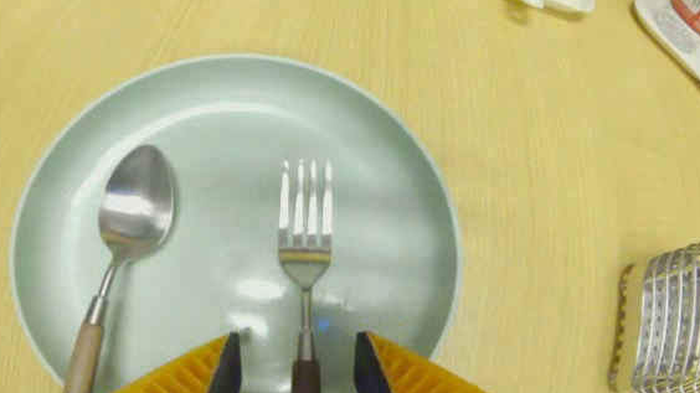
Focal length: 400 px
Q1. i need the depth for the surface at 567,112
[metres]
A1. It's 0.255m away.

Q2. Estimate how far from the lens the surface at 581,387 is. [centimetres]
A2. I'd estimate 18.2cm.

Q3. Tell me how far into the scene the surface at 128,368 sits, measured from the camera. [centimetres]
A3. The surface at 128,368 sits about 14.5cm away.

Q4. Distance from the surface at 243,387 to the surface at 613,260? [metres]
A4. Best guess: 0.231m.

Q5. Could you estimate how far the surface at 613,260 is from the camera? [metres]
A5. Roughly 0.216m from the viewpoint.

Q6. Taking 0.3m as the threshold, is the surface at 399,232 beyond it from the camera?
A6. no

